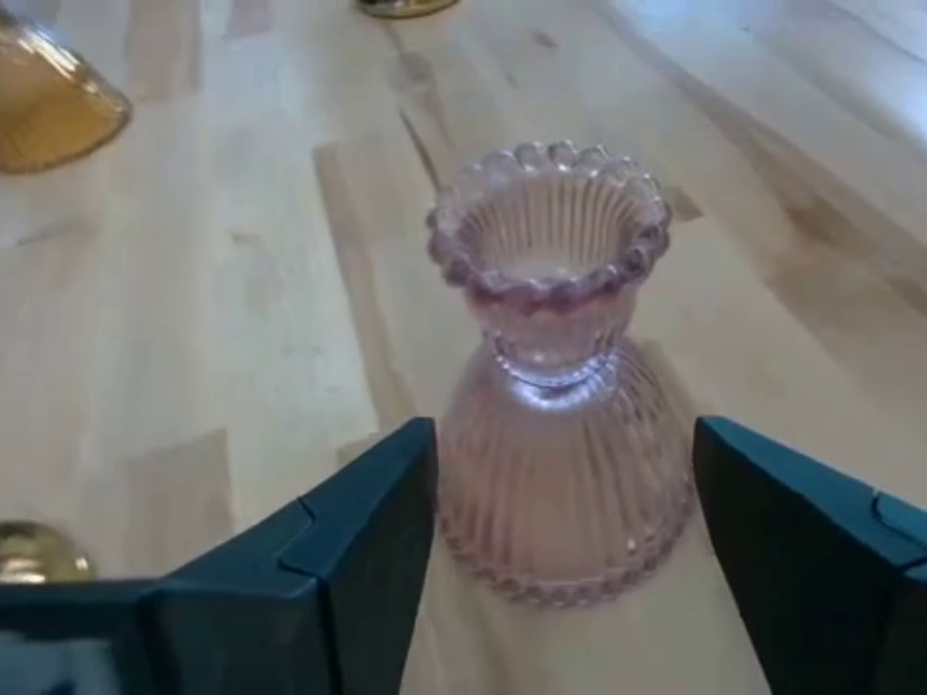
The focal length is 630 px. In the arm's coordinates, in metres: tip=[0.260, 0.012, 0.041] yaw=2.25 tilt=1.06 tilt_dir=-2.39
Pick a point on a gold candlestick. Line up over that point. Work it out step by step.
Gold candlestick: at (45, 109)
Where the gripper would land: (588, 512)
Error right in the picture ≈ -0.227 m
Error up in the picture ≈ 0.200 m
Picture right, in the arm's axes = (cos(yaw), sin(yaw)) = (cos(2.25), sin(2.25)) = (-0.628, 0.778)
Picture up, in the arm's axes = (-sin(yaw), cos(yaw)) = (-0.778, -0.628)
Move = error right × picture right + error up × picture up = -0.227 × (-0.628, 0.778) + 0.200 × (-0.778, -0.628) = (-0.013, -0.302) m
Goal = tip + move = (0.260, 0.012) + (-0.013, -0.302) = (0.247, -0.290) m
Length of the move = √((-0.013)² + (-0.302)²) = 0.302 m
Lined up before the move (within 0.02 m)? 0.302 ≥ 0.02, so no
